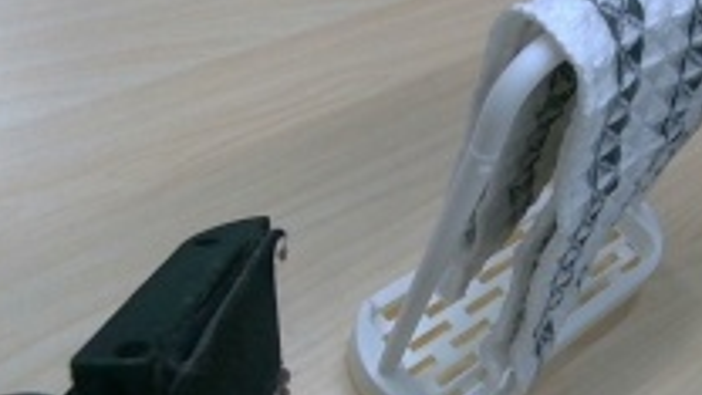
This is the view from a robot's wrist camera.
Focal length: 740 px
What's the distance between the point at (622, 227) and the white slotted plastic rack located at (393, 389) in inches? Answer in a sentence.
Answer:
That's roughly 6.0 in.
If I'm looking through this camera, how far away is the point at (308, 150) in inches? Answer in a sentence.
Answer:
The depth is 15.0 in.
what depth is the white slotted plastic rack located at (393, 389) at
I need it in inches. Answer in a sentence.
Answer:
I'd say 11.0 in.
